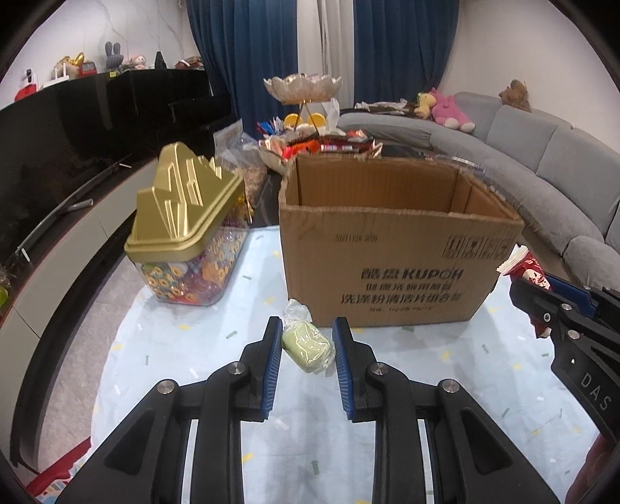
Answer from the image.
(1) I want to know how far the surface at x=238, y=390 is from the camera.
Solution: 71 mm
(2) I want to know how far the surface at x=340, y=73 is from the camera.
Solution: 1897 mm
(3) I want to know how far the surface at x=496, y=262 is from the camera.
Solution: 183 mm
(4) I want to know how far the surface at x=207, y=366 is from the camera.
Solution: 228 mm
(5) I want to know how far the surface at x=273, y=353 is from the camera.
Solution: 92 mm
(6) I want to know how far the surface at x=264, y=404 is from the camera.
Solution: 67 mm
